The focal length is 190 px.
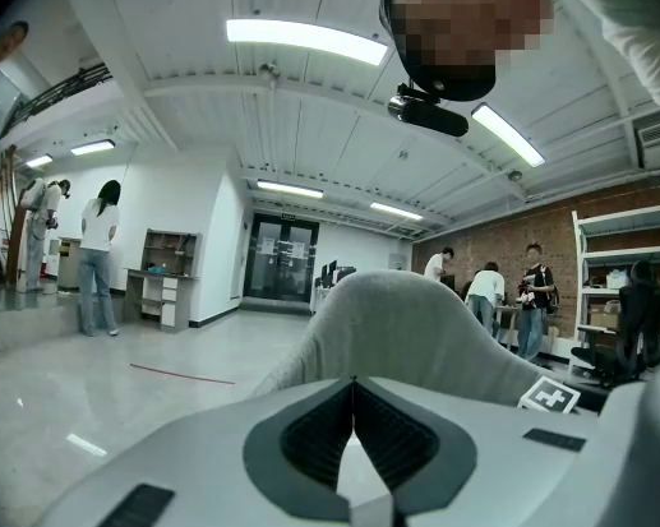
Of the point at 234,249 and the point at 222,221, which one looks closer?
the point at 222,221

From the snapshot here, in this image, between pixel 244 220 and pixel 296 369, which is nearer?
pixel 296 369

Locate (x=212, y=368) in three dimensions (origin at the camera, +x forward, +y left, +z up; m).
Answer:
(1.354, 1.009, -0.857)

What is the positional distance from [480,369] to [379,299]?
235 mm

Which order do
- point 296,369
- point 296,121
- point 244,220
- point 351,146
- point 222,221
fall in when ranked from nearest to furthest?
point 296,369 → point 296,121 → point 351,146 → point 222,221 → point 244,220

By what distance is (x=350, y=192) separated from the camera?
12.393 ft

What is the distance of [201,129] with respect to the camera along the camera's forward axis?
2355mm

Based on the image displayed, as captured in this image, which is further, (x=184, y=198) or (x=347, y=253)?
(x=347, y=253)

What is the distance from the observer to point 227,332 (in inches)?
97.09

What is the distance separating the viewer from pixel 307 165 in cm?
325.8

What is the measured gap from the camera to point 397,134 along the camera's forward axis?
225.2 cm

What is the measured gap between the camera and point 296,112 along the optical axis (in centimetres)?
214.1

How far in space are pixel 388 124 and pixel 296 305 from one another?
4.01 metres

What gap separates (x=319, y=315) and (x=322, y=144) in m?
3.07

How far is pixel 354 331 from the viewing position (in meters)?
0.28

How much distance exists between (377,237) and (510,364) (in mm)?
4818

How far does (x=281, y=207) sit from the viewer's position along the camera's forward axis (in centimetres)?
455.9

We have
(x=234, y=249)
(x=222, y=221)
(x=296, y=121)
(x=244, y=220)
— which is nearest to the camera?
(x=296, y=121)

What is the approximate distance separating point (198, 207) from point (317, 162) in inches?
79.62

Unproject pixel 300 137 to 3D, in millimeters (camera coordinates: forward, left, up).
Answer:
(2577, 449, 1858)

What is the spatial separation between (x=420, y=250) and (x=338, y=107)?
4.23 meters

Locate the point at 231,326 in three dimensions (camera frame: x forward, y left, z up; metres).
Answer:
(2.823, 1.593, -0.976)

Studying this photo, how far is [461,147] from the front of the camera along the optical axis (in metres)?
2.06
